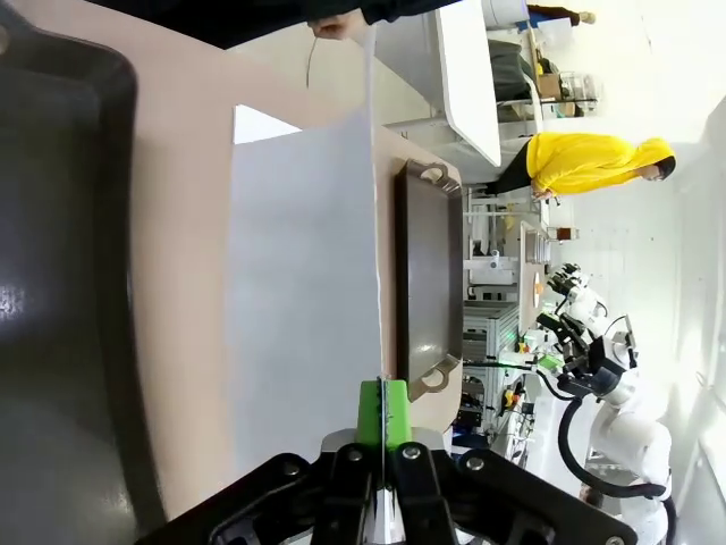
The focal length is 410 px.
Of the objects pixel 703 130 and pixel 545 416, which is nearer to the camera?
pixel 545 416

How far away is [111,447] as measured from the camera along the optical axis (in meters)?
0.238

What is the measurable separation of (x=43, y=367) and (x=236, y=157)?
242 millimetres

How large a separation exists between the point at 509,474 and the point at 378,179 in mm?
532

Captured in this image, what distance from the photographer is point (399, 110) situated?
2.670 m

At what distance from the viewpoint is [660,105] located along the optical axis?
3.474 meters

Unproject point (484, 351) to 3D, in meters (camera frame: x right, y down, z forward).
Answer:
(0.789, 0.496, 2.544)

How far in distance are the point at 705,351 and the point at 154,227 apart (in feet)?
16.079

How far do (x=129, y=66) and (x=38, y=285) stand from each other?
15.6cm

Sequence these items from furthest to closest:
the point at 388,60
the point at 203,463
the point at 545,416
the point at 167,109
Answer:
the point at 388,60
the point at 545,416
the point at 203,463
the point at 167,109

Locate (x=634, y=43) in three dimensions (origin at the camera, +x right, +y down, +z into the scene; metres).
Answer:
(3.262, -2.768, 3.575)

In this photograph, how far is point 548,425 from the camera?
7.533ft

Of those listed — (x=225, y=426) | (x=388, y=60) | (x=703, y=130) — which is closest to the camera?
(x=225, y=426)

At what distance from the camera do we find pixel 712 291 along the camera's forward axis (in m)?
3.160

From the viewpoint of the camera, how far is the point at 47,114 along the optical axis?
194 mm

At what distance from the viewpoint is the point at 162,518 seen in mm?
252

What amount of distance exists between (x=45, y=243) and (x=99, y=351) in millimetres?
82

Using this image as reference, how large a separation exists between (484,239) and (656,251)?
2342mm

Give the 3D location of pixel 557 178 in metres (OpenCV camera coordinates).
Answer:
(1.142, -0.561, 2.180)

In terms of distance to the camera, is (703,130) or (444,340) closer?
(444,340)

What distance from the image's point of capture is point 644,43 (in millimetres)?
3512

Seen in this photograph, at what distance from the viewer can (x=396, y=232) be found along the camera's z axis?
2.069 ft
